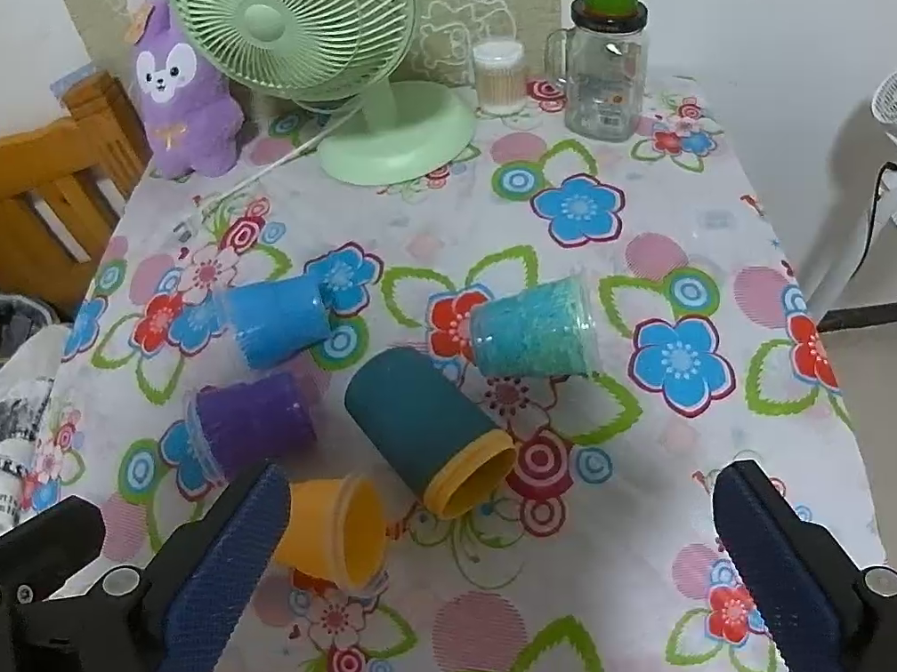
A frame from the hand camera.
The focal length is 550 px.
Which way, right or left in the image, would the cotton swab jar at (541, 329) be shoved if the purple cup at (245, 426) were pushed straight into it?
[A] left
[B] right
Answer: B
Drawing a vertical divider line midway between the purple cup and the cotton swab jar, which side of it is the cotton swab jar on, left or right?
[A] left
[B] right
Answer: B
